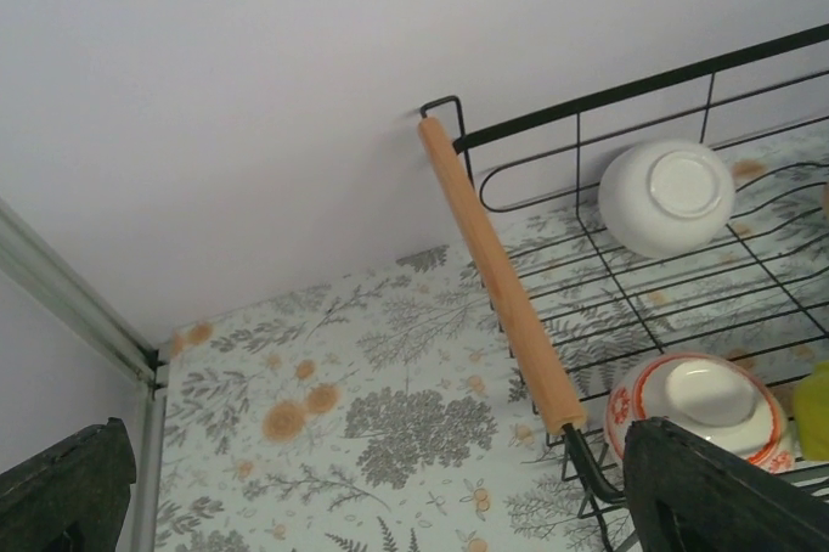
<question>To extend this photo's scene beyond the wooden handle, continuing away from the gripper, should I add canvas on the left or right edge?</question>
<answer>right</answer>
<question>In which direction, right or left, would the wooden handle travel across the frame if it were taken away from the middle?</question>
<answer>right</answer>
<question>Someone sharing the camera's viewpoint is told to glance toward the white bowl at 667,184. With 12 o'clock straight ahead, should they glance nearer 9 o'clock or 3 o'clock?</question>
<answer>3 o'clock</answer>
